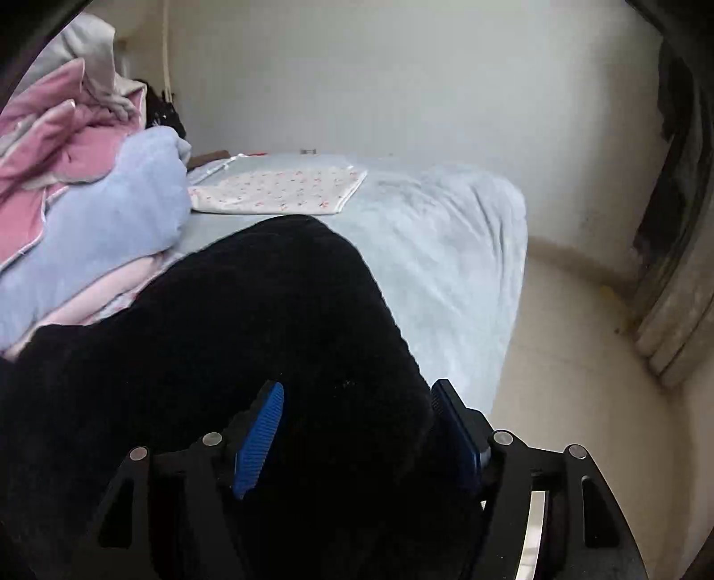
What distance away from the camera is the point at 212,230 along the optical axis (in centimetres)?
33.5

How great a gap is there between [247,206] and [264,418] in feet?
1.232

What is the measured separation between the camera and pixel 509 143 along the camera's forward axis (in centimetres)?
85.8

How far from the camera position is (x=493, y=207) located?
0.367 metres

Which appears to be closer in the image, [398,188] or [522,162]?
[398,188]

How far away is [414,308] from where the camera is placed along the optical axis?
0.233 m

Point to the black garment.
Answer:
[232, 339]

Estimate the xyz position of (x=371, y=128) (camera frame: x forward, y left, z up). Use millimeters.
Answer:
(1054, -63, 810)

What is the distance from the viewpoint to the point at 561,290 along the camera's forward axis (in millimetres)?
914

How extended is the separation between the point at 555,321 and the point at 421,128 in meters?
0.938

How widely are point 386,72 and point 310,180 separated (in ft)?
2.943

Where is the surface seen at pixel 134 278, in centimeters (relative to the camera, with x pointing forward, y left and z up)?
(24.0, 25.5, 3.5)

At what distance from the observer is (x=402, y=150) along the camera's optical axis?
1.074 meters

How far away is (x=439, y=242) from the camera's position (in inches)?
11.75

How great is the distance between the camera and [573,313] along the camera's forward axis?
2.673 ft

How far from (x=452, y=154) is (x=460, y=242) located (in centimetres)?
94.9

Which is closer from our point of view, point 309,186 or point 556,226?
point 309,186

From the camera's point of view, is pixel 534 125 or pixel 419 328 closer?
pixel 419 328
